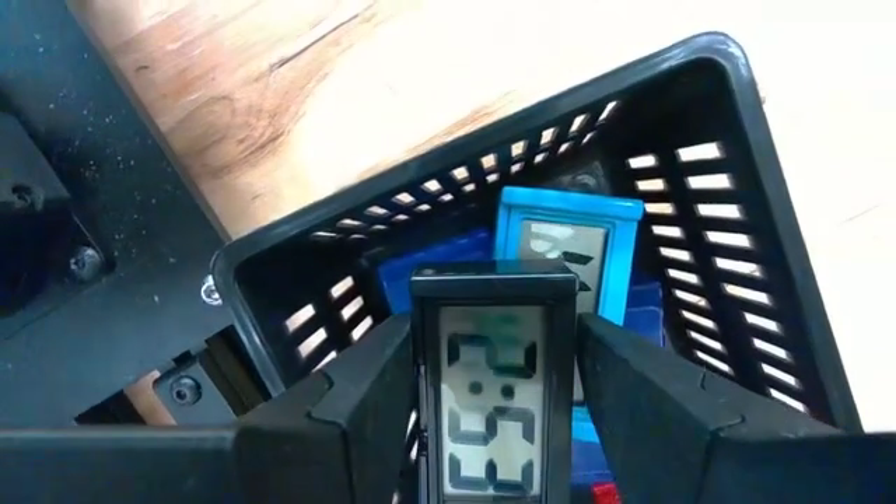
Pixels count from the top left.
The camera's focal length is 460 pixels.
the black slatted basket at x=700, y=182 left/right from fingers ... right by 4.6cm
finger-to-black digital clock at x=493, y=378 gap ... 1.6cm
